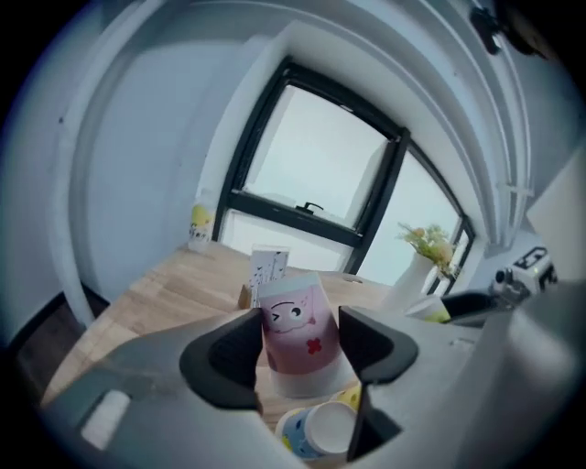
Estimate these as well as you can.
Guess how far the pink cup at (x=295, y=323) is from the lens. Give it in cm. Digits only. 9.4
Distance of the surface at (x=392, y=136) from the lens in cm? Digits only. 69.1
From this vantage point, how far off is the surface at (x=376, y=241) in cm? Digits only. 94.7
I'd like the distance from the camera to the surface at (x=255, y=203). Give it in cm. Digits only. 71.3
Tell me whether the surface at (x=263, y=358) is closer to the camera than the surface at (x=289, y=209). Yes.
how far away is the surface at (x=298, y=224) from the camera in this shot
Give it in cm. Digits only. 79.8
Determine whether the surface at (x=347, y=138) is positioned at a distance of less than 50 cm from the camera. No.
